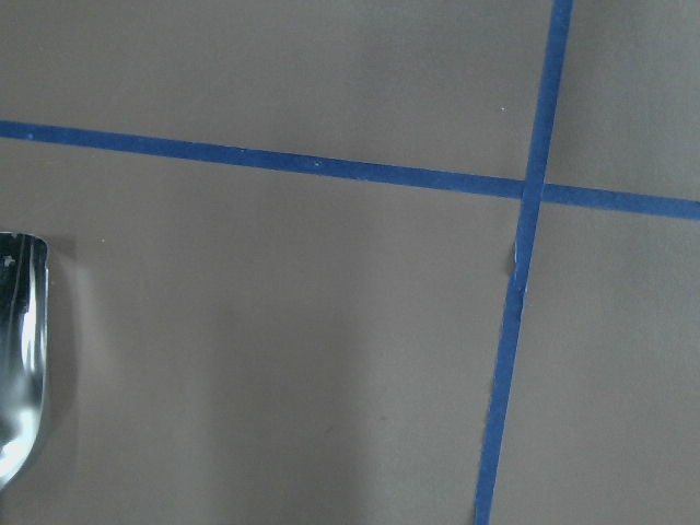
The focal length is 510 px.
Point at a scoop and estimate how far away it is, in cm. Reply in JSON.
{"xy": [23, 252], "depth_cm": 29.3}
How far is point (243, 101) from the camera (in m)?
0.28
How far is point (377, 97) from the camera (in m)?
0.28
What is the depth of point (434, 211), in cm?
27.9
